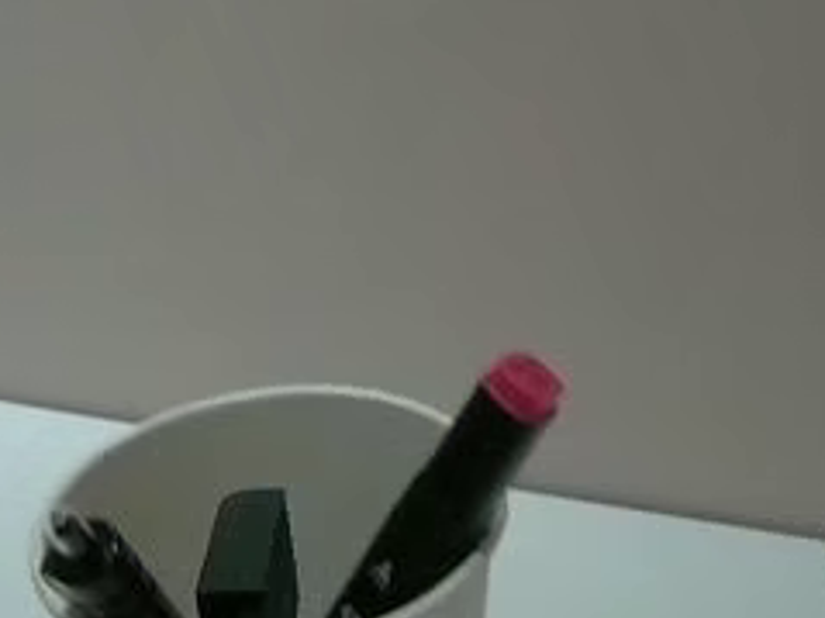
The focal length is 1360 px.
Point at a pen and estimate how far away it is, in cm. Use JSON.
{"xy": [443, 519], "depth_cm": 23.6}
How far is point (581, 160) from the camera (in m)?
0.416
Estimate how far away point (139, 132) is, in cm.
46.0
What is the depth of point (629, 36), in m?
0.397
